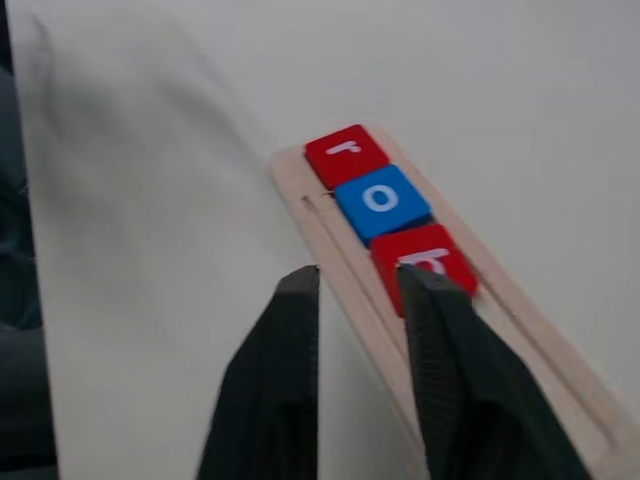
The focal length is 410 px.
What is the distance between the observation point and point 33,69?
0.282 m

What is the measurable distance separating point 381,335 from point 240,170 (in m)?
0.119

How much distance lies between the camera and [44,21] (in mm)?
315

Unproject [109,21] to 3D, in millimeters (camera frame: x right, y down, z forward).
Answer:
(-162, -169, 311)

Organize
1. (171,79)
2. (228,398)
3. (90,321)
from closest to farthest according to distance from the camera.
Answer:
1. (228,398)
2. (90,321)
3. (171,79)

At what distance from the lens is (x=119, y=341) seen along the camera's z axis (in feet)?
0.555

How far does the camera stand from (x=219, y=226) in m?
0.199

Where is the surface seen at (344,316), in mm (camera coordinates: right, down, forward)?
(10, 31, 164)

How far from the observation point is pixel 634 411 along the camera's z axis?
5.62 inches

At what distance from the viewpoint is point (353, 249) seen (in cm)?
16.6

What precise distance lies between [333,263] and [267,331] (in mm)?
98

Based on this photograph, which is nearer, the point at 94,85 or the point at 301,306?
the point at 301,306

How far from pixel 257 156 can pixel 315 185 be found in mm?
56

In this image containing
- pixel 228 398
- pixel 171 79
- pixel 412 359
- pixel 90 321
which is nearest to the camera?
pixel 228 398

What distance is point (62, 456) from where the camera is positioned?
14.9cm

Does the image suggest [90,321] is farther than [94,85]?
No

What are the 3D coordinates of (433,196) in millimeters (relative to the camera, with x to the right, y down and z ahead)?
(55, -21, 199)

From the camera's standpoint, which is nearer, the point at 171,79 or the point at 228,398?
the point at 228,398

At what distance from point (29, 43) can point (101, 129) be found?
0.425 feet

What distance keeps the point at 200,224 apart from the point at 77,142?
0.345ft

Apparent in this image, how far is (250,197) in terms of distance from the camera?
0.208 metres

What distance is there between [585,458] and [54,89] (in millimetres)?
341

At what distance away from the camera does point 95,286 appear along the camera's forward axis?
0.604ft
